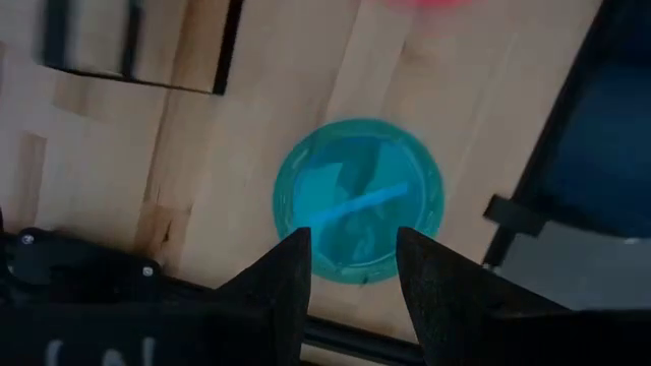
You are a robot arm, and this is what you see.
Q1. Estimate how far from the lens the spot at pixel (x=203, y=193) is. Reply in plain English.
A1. The depth of the spot at pixel (x=203, y=193) is 315 millimeters.

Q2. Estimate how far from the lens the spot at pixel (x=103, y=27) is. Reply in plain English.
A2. The depth of the spot at pixel (x=103, y=27) is 147 millimeters.

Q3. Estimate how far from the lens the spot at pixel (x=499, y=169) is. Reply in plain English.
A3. The depth of the spot at pixel (x=499, y=169) is 327 millimeters.

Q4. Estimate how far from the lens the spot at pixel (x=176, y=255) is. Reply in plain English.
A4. The depth of the spot at pixel (x=176, y=255) is 329 millimeters.

